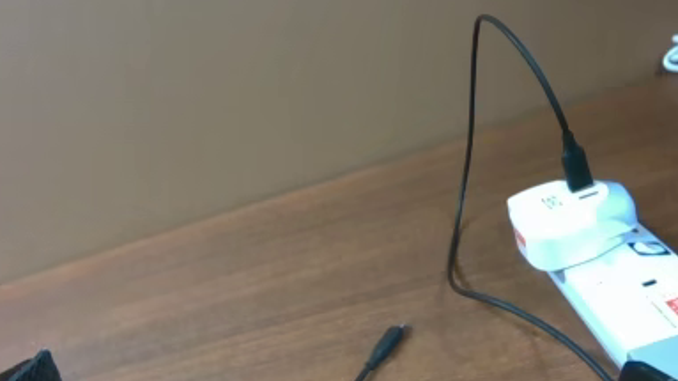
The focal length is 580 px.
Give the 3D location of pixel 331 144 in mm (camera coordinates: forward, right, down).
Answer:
(621, -7, -50)

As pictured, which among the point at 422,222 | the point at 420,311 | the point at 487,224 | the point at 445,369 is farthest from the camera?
the point at 422,222

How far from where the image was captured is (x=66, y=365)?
0.486 meters

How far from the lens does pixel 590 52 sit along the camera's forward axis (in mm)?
580

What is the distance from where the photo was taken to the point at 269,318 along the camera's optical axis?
0.448m

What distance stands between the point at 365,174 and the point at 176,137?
20.7 cm

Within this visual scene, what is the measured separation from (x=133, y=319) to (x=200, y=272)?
2.87 inches

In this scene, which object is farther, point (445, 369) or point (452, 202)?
point (452, 202)

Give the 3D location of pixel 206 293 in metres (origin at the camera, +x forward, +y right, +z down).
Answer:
(0.513, -0.118, 0.091)

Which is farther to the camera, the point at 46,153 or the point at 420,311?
the point at 46,153

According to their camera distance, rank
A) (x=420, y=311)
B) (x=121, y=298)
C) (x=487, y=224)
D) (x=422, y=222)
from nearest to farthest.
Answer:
1. (x=420, y=311)
2. (x=487, y=224)
3. (x=422, y=222)
4. (x=121, y=298)

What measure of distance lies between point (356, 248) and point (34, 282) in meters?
0.409

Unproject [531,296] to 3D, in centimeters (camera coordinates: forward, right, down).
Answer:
(37.1, 12.4, 6.8)

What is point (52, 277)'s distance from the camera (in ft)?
2.166

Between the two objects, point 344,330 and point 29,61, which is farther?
point 29,61

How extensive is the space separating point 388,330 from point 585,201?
0.486ft

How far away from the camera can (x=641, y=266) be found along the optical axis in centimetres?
32.6

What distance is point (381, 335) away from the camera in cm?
38.8

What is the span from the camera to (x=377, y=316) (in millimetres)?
407

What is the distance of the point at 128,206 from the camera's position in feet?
2.134

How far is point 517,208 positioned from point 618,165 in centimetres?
14.5

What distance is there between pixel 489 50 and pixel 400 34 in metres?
0.092

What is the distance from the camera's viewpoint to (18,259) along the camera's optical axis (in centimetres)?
68.0
